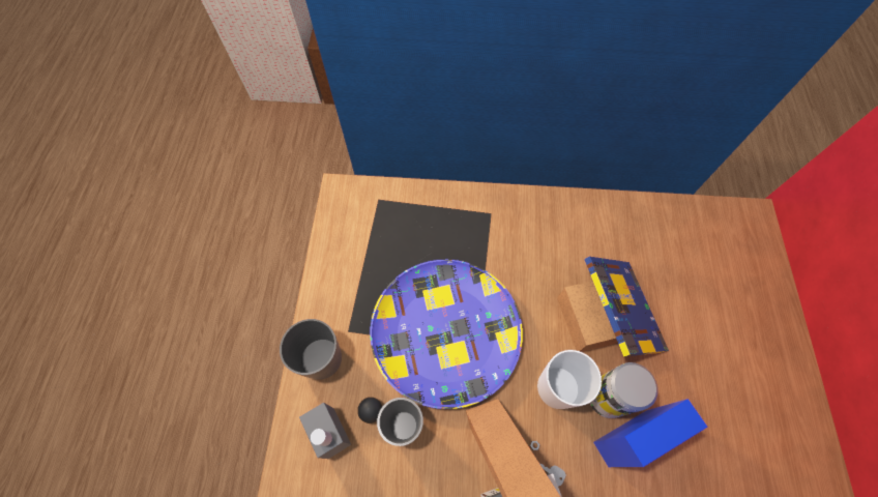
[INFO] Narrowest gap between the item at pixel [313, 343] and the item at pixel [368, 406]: 6.7 centimeters
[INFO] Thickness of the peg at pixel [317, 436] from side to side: 2.0 centimeters
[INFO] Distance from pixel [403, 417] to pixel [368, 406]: 6.5 centimeters
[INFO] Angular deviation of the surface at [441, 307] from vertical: 90°
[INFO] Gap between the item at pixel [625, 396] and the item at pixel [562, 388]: 0.8 centimeters
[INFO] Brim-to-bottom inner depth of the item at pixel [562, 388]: 9.7 centimeters
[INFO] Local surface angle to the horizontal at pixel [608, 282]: 37°
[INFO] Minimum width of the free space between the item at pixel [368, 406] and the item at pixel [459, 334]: 3.0 centimeters
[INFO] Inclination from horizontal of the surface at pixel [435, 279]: 22°
